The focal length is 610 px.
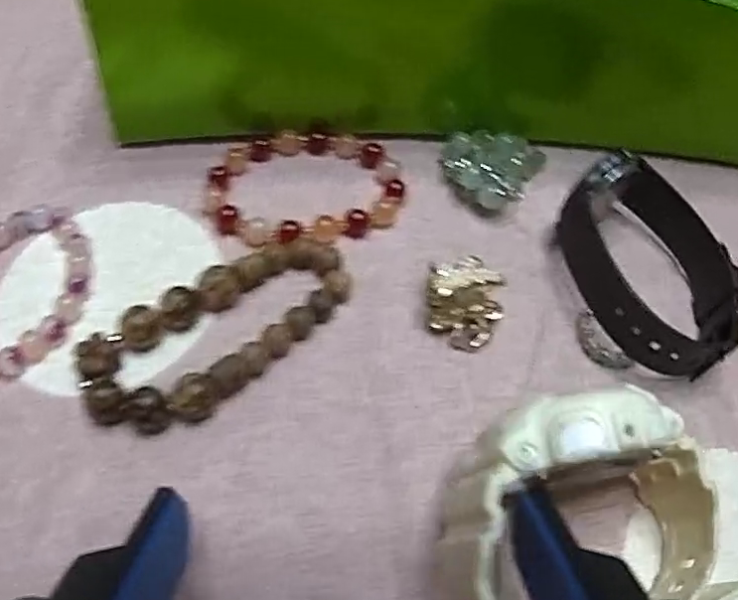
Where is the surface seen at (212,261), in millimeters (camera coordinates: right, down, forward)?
(-46, -12, 176)

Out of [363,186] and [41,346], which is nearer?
[41,346]

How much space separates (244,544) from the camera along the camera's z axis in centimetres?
12.9

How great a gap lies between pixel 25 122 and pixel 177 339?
0.426ft

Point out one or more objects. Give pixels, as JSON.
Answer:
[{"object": "cream plastic watch", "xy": [586, 493]}]

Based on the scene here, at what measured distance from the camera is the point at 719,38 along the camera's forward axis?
17.6 centimetres

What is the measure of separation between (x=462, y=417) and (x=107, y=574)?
9.7 centimetres

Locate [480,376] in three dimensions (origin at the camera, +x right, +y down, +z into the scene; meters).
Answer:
(0.030, 0.020, 0.161)

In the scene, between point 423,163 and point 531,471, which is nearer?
point 531,471

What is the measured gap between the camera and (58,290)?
0.542 ft

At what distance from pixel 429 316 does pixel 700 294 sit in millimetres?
91

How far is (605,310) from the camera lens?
16.2 centimetres

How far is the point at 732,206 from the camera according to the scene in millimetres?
215

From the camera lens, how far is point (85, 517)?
0.420 ft

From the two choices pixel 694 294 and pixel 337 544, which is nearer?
pixel 337 544

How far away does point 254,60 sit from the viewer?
181mm

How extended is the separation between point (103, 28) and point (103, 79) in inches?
0.80

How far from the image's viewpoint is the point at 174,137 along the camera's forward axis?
0.203 metres
